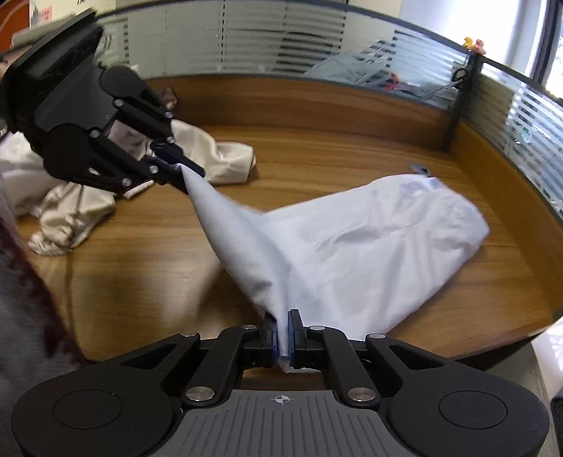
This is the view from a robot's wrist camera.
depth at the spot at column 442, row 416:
4.1 cm.
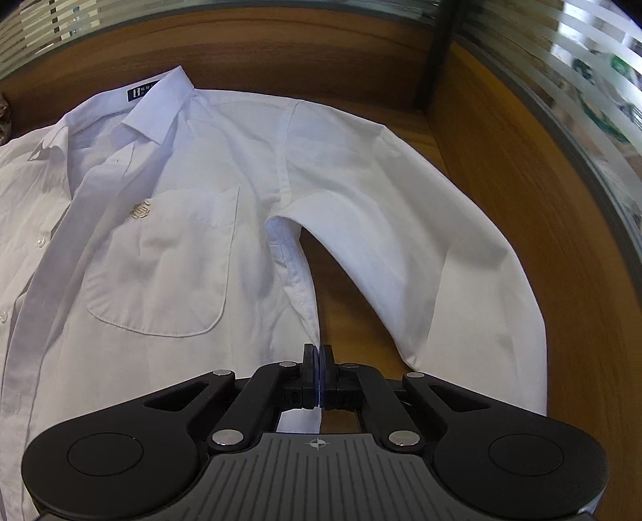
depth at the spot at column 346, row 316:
19.5 cm.
